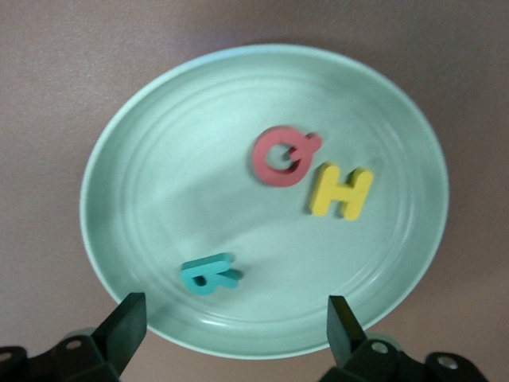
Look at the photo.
distance camera to the mint green plate at (158, 142) ... 0.166 metres
the mint green plate at (158, 142)_width ... 0.192 metres
